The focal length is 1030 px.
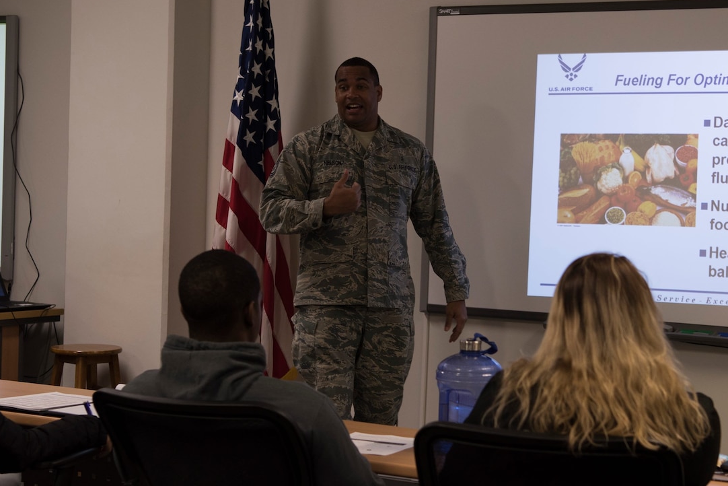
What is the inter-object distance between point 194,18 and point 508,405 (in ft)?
12.3

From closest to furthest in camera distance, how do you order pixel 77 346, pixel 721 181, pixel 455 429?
pixel 455 429
pixel 721 181
pixel 77 346

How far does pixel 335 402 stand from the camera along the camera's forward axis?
3793 mm

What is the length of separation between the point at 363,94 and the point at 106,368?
215cm

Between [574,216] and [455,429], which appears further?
[574,216]

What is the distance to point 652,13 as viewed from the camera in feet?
13.7

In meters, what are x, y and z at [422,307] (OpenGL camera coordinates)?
(0.27, -0.29, -4.66)

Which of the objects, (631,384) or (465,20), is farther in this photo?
(465,20)

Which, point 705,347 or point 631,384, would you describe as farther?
point 705,347

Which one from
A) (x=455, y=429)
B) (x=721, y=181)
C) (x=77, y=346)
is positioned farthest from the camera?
(x=77, y=346)

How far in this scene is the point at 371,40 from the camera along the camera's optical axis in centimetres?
478

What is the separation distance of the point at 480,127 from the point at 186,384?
2807 millimetres

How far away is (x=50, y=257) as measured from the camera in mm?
5637

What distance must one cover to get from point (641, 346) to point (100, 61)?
3.94 meters

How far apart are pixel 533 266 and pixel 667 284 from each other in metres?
0.58

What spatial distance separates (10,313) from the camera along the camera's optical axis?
5.18m

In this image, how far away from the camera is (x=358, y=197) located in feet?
12.5

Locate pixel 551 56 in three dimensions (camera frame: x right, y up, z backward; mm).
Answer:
(803, 798, -4374)

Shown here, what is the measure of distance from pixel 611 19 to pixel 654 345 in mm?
2733

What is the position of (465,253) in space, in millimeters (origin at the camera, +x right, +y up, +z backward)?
(451, -46, -4565)

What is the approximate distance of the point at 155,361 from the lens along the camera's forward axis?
5.06m

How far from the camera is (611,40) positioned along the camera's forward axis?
427cm

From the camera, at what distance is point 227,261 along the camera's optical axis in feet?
6.68
